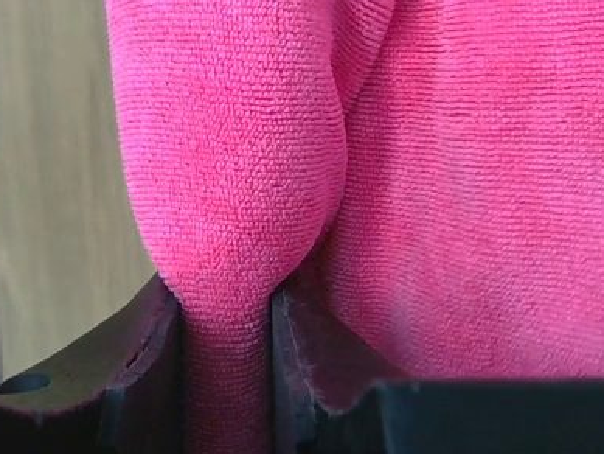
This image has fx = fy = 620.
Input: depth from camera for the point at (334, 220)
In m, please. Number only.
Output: 0.132
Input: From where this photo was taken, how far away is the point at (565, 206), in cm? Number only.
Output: 10.7
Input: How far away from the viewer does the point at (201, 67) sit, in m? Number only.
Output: 0.103
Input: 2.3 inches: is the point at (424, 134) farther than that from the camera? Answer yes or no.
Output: yes
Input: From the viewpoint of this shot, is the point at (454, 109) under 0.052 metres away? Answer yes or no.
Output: no
